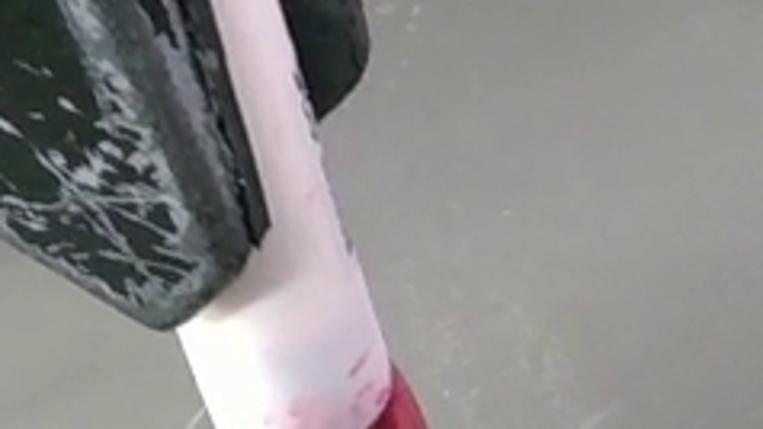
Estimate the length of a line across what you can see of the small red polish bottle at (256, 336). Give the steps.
Real size ≈ 1.5 cm
Opposite edges: (186, 360), (365, 299)
Size in pixels = √((365 − 186)² + (360 − 299)²) = 189 px
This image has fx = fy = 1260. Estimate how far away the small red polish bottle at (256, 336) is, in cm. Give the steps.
Depth = focal length × real size ÷ size in pixels = 1260 × 1.5 ÷ 189 = 10.0 cm
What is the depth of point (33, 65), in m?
0.07
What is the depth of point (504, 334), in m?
0.37
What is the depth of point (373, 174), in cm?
39.9
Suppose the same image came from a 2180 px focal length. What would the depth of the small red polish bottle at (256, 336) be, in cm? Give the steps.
Depth = focal length × real size ÷ size in pixels = 2180 × 1.5 ÷ 189 = 17.3 cm
